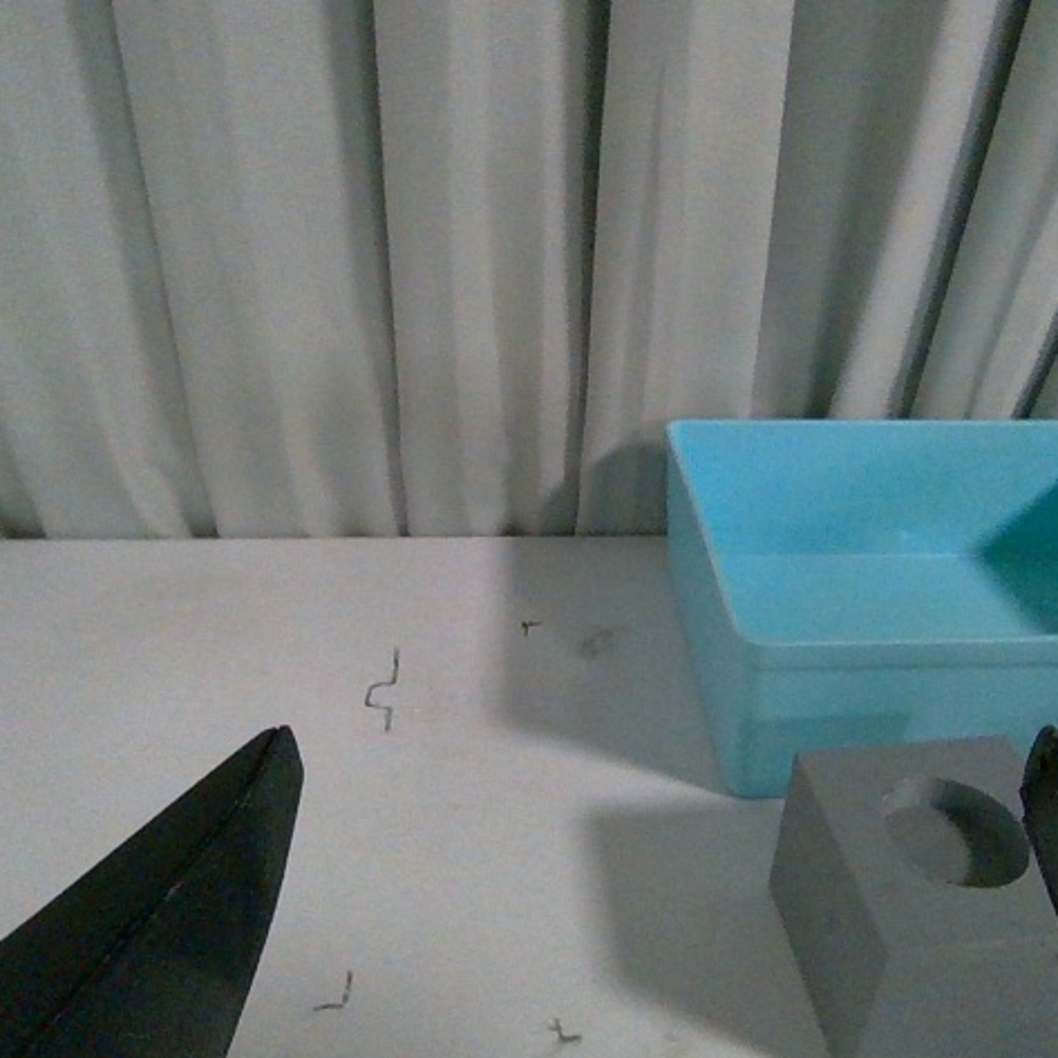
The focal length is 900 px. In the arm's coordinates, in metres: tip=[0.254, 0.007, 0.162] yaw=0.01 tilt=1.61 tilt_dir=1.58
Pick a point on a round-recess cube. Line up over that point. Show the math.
Round-recess cube: at (922, 953)
Spot straight below the gripper: below the picture
Gap right in the picture ≈ 0.108 m
Gap up in the picture ≈ 0.103 m
Picture right, in the arm's axes = (cos(yaw), sin(yaw)) = (cos(0.01), sin(0.01)) = (1.000, 0.010)
Picture up, in the arm's axes = (-sin(yaw), cos(yaw)) = (-0.010, 1.000)
Move = gap right × picture right + gap up × picture up = 0.108 × (1.000, 0.010) + 0.103 × (-0.010, 1.000) = (0.107, 0.104) m
Goal = tip + move = (0.254, 0.007) + (0.107, 0.104) = (0.361, 0.111) m
Length of the move = √(0.107² + 0.104²) = 0.149 m
Lined up already (within 0.02 m)? 0.149 ≥ 0.02, so no
